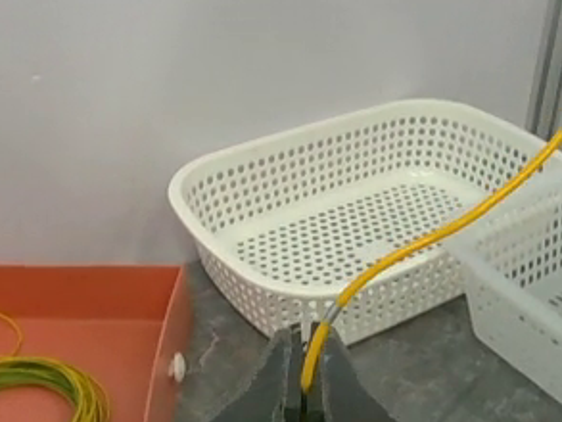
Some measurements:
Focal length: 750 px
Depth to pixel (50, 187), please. 64.5 cm
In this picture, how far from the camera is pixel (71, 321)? 64.1 cm
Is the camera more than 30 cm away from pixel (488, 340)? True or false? true
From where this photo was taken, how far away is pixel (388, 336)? 62.1 cm
